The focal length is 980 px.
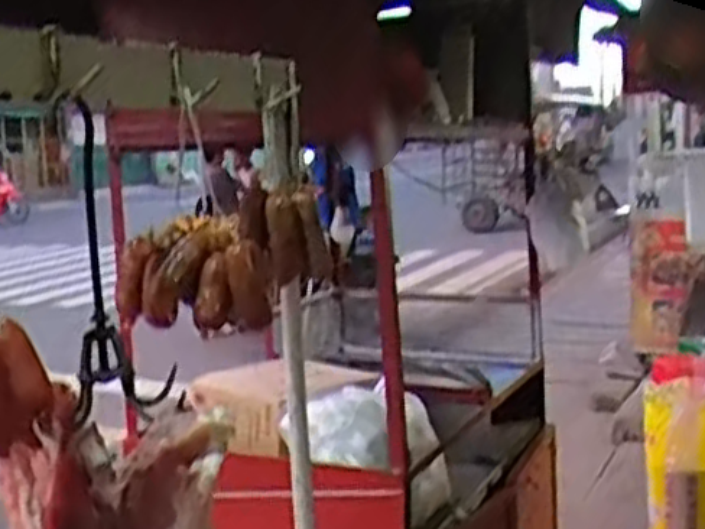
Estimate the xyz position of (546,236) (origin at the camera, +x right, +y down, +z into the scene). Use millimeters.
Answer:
(467, -68, 2387)

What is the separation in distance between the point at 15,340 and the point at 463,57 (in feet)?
5.86

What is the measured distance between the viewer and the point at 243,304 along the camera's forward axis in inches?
31.44

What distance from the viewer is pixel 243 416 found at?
1910mm

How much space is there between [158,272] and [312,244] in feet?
0.61

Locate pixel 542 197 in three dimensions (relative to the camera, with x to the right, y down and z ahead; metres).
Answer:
(0.436, -0.154, 2.281)

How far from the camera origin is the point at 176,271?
80.7 cm

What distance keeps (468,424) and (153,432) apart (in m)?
1.56

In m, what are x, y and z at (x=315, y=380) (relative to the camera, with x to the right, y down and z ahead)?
(-0.083, 0.262, 2.218)

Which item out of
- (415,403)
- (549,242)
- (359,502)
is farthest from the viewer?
(549,242)

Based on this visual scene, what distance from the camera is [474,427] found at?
2.18m

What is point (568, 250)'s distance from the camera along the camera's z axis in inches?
97.17

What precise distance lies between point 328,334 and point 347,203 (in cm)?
47.0

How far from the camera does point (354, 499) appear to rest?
1.57 meters

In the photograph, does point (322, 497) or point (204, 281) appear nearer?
point (204, 281)

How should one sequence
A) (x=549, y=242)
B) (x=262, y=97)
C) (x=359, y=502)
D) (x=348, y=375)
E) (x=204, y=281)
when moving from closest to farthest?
(x=204, y=281) → (x=262, y=97) → (x=359, y=502) → (x=348, y=375) → (x=549, y=242)

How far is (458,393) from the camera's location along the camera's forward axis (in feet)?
7.04

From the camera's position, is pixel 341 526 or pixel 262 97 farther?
pixel 341 526

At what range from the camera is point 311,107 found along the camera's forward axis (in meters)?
2.07

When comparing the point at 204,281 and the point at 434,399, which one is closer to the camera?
the point at 204,281

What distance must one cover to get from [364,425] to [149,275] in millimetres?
997

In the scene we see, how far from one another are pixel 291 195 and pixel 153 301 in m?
0.21

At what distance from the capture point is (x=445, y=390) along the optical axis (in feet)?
7.35
